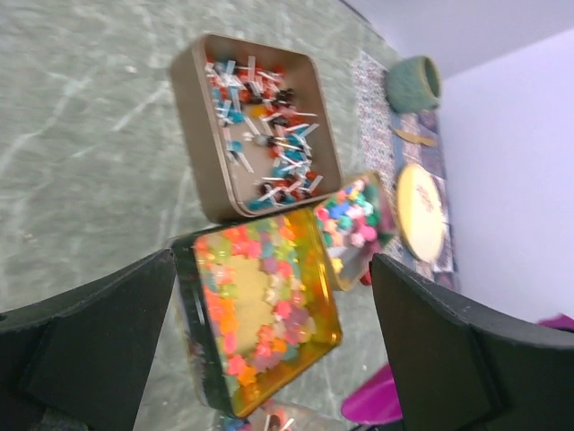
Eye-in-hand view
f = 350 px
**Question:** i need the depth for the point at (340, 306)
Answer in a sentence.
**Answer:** The distance from the camera to the point at (340, 306) is 51 centimeters.

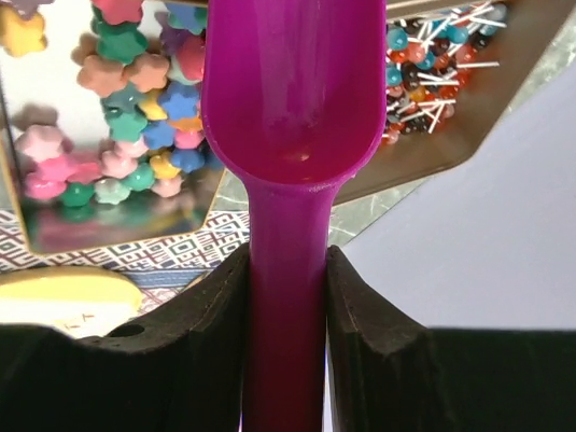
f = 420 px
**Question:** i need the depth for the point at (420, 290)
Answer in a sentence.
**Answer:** The distance from the camera to the point at (420, 290) is 56 centimeters.

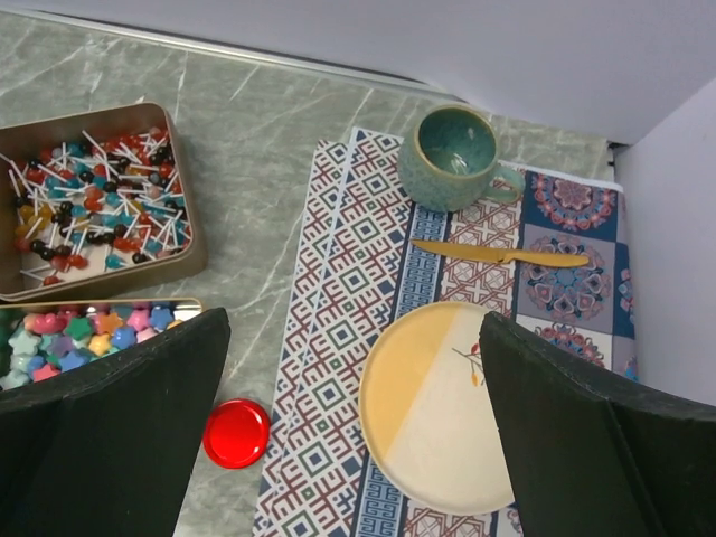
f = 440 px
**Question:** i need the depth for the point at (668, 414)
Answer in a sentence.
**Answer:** The distance from the camera to the point at (668, 414) is 6 centimeters.

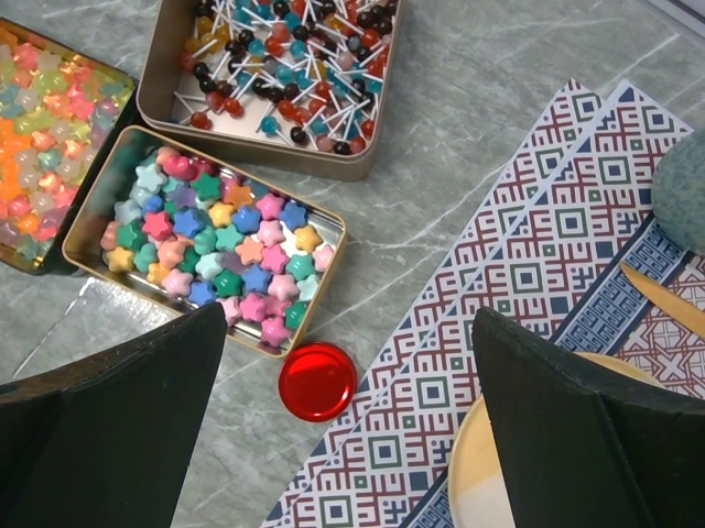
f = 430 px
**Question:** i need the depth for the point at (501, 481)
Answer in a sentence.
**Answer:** The distance from the camera to the point at (501, 481) is 34 centimeters.

